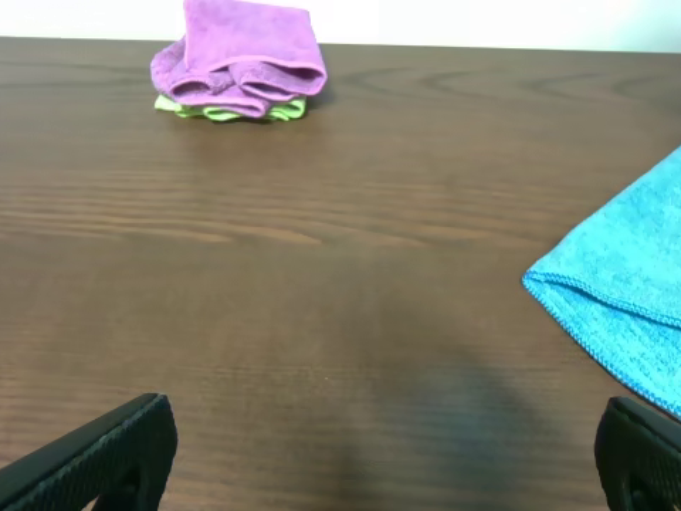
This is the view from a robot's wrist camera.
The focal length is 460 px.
**what is distance between point (640, 33) and point (362, 61)
1: 23.7 in
2: 14.0 in
3: 40.3 in**
2: 14.0 in

**Between point (246, 374) and point (636, 95), which is further from where the shot was taken?
1: point (246, 374)
2: point (636, 95)**
2: point (636, 95)

**Depth reading at point (624, 102)?
1: 5.6 in
2: 31.5 in
3: 17.7 in
4: 9.9 in**
3: 17.7 in

**closest to cam between point (227, 107) and point (640, 33)?
1: point (227, 107)
2: point (640, 33)**
1: point (227, 107)

**Let me know whether point (362, 61) is farther from the camera than 30 in.
1: Yes
2: No**
2: No

